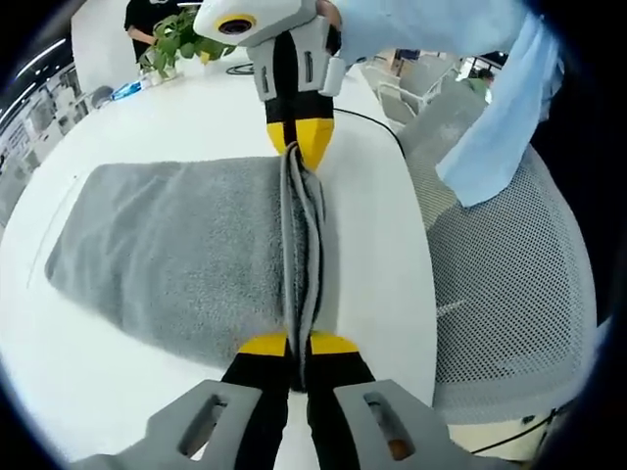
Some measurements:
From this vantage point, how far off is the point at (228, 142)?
24.5 centimeters
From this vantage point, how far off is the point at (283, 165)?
15.3 centimeters
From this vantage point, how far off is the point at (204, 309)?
12.5 centimeters
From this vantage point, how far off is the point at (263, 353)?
8.3 centimeters
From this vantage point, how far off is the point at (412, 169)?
28.8 centimeters
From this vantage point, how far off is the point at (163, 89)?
39.6 centimeters
